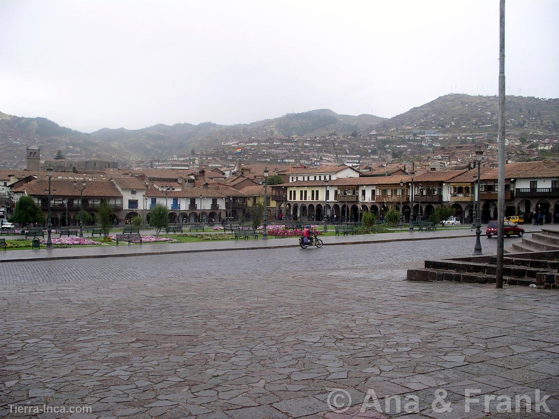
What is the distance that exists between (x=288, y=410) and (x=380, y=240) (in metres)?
22.5

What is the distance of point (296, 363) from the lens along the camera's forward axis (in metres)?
5.19

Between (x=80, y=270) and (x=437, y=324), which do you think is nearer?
(x=437, y=324)

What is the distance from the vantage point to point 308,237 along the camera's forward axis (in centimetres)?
2309

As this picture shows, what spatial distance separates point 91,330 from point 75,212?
60.7 meters

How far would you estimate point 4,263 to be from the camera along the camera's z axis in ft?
58.7

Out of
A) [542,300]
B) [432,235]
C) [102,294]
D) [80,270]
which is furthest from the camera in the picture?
[432,235]

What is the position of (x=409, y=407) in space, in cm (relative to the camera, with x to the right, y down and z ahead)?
(105, 160, 400)

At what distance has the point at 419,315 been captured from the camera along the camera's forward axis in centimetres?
733

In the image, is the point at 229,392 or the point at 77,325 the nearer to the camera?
the point at 229,392

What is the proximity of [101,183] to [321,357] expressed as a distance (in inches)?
2601

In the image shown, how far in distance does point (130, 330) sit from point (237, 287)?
4.28 m

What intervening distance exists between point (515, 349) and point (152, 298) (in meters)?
6.39

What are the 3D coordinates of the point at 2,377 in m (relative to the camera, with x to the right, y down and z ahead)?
(-2.73, 1.65, 4.88)

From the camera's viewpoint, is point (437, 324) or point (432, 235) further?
point (432, 235)

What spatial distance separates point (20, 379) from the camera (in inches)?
189

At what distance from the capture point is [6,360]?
5406 millimetres

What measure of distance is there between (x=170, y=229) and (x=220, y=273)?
23470 millimetres

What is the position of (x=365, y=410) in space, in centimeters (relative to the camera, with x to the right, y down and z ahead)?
(69, 161, 397)

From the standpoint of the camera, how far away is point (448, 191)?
5972 centimetres

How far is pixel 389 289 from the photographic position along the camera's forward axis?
10.0 meters

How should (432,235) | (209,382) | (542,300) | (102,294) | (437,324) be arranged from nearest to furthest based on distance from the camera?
(209,382)
(437,324)
(542,300)
(102,294)
(432,235)

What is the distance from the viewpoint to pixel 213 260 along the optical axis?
717 inches
